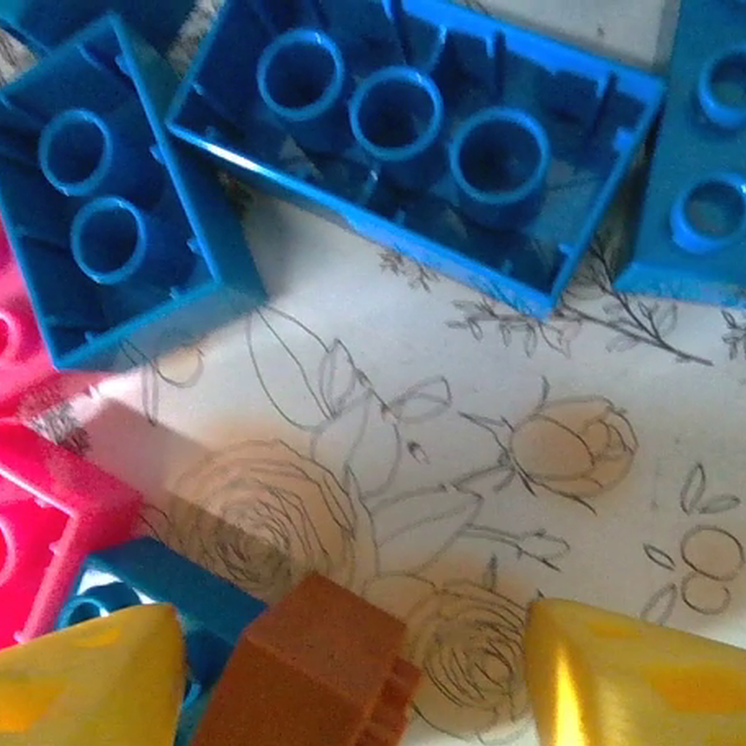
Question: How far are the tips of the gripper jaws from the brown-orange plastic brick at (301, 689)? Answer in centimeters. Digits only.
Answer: 1.4

